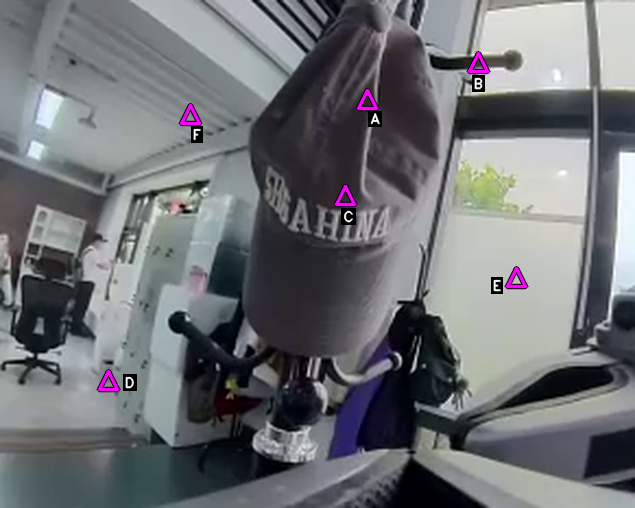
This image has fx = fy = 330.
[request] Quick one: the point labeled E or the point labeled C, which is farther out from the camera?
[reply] point labeled E
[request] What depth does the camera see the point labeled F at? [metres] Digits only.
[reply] 3.168
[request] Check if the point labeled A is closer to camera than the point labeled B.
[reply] yes
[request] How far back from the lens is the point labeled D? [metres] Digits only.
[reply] 3.442
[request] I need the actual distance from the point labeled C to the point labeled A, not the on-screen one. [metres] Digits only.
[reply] 0.052
